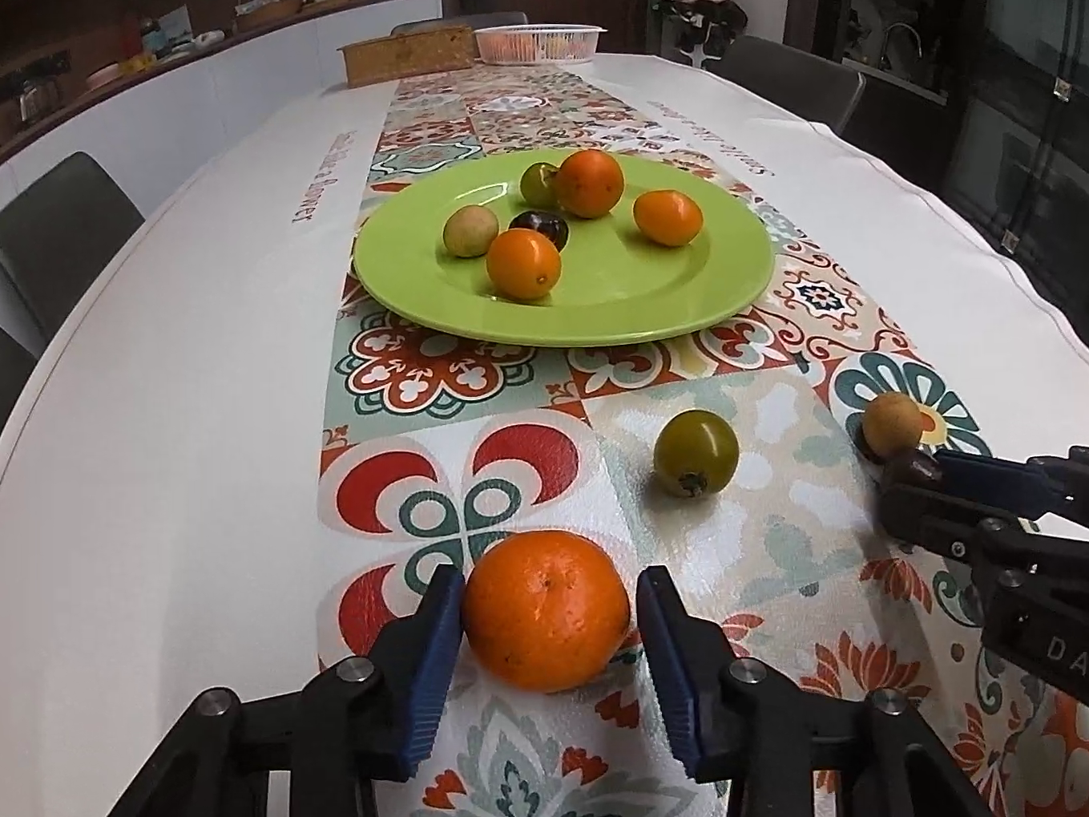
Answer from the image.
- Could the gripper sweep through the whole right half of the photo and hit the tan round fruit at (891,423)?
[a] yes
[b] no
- a
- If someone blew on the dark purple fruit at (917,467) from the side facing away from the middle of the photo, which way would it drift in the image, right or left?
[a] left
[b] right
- a
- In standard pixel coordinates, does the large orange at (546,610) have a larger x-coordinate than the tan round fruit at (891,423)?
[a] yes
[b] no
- b
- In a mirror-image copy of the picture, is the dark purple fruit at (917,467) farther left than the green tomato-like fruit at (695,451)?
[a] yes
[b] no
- a
